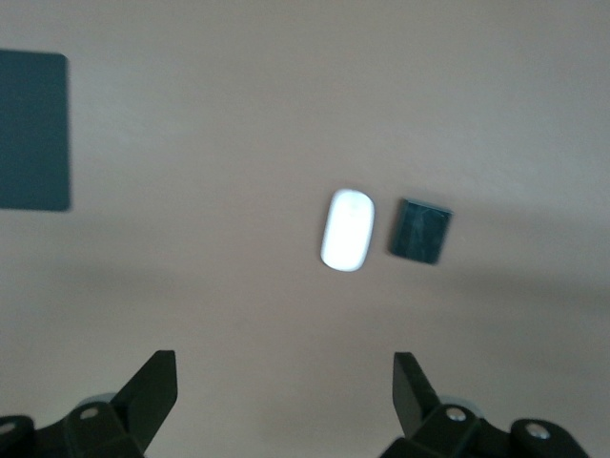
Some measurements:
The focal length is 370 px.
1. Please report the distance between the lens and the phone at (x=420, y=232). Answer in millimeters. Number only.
526
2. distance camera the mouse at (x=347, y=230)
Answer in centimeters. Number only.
50.7
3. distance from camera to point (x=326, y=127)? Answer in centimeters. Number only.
51.0
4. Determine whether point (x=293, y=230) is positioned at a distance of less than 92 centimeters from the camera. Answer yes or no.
Yes
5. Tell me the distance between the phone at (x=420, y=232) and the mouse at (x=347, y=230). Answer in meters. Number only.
0.109
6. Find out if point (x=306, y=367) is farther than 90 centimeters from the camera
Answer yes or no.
No
